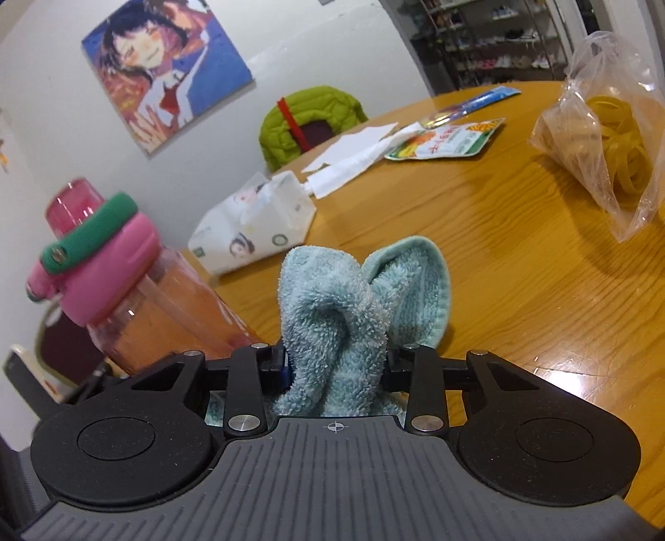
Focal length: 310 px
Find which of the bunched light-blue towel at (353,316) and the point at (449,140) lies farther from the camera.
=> Of the bunched light-blue towel at (353,316) and the point at (449,140), the more distant from the viewpoint is the point at (449,140).
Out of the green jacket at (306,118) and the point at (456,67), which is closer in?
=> In the depth comparison of the green jacket at (306,118) and the point at (456,67), the closer one is the green jacket at (306,118).
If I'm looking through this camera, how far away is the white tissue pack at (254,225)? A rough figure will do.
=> The picture puts the white tissue pack at (254,225) at a depth of 398 mm.
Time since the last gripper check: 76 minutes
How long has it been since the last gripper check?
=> It has been 76 minutes since the last gripper check.
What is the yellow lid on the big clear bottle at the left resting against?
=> The bottle's lid is pink, not yellow.
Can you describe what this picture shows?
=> A black and grey gripper holds a bunched cloth beside a wooden table with a bottle, a white soft pack and a clear plastic bag, and there is an anime-style picture on the wall behind.
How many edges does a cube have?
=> Twelve edges
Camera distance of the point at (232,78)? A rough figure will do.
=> Along the camera's viewing axis, the point at (232,78) is 1578 mm out.
